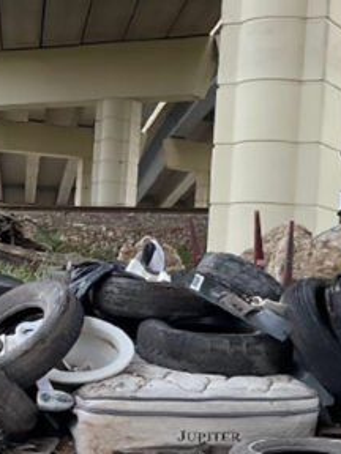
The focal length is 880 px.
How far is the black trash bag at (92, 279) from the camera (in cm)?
453.5
